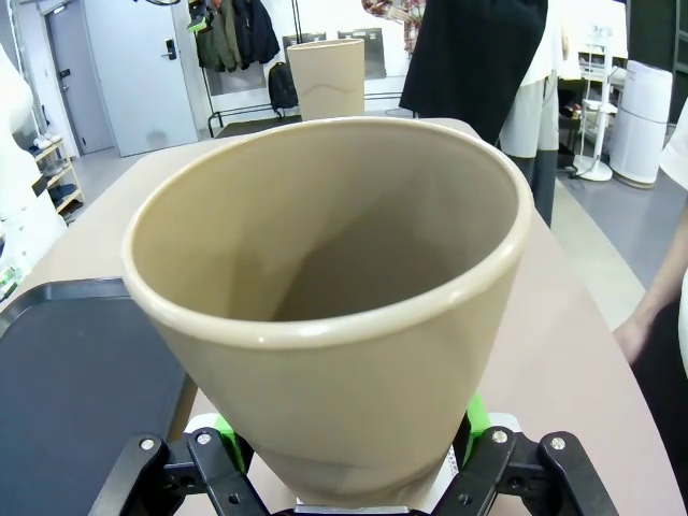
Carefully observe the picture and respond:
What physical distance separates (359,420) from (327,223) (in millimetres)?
71

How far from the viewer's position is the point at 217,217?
10.2 centimetres

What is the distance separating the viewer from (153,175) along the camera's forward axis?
0.551 m

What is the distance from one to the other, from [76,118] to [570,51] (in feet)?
16.724

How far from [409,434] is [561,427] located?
0.528 feet

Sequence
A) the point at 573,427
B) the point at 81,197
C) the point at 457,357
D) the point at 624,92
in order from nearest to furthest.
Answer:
the point at 457,357
the point at 573,427
the point at 624,92
the point at 81,197

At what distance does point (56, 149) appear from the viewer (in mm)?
2680

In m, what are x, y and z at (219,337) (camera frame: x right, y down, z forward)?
(-0.018, 0.010, 0.053)

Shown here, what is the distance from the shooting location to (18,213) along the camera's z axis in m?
0.481

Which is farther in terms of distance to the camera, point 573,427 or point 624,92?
point 624,92

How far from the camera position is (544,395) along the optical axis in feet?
0.660

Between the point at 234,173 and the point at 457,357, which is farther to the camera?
the point at 234,173

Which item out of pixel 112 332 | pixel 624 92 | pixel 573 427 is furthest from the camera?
pixel 624 92

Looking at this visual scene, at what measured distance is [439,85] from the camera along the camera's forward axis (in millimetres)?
1234

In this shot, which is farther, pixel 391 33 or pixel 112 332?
pixel 391 33

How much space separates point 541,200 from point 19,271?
5.762 feet

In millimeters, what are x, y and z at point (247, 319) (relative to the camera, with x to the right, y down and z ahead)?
(-32, 16, 121)

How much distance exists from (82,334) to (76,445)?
0.373ft

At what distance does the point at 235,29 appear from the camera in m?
2.923

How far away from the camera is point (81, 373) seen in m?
0.241

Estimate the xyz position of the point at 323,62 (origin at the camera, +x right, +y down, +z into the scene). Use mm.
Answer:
(-24, -215, 362)

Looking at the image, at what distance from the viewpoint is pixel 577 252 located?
5.480 ft
